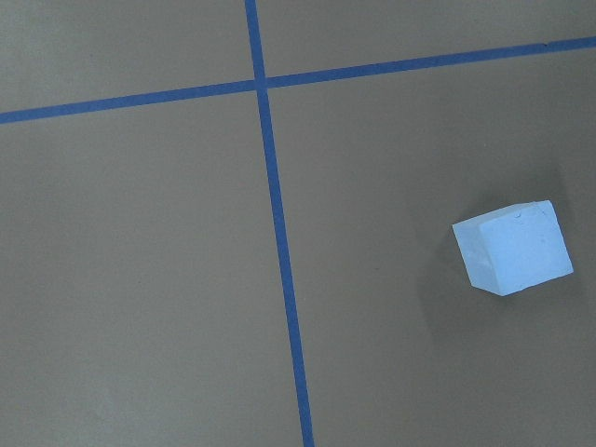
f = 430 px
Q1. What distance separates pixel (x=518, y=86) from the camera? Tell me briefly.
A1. From the lens, pixel (x=518, y=86) is about 400 mm away.

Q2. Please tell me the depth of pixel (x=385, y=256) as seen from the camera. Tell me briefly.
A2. Pixel (x=385, y=256) appears at a camera distance of 397 mm.

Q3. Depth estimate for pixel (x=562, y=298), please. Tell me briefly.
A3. Pixel (x=562, y=298) appears at a camera distance of 398 mm.

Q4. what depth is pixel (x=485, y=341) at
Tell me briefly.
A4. The range from the camera to pixel (x=485, y=341) is 397 mm.

